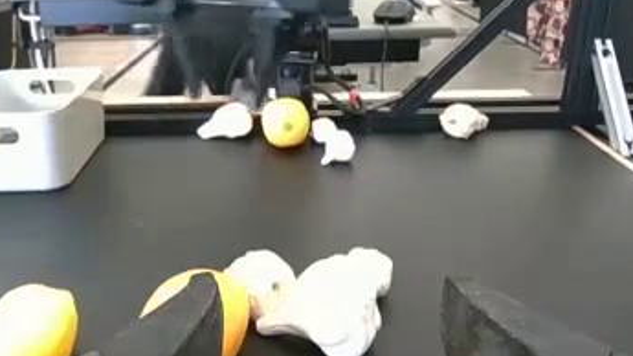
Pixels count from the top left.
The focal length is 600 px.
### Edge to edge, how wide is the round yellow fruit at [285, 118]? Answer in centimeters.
My estimate is 5.5 centimeters.

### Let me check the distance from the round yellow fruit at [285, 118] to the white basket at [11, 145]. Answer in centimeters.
Around 28.8 centimeters.

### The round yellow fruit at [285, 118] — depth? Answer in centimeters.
Looks like 67.6 centimeters.

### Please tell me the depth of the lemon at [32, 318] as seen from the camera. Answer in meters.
Roughly 0.329 meters from the viewpoint.

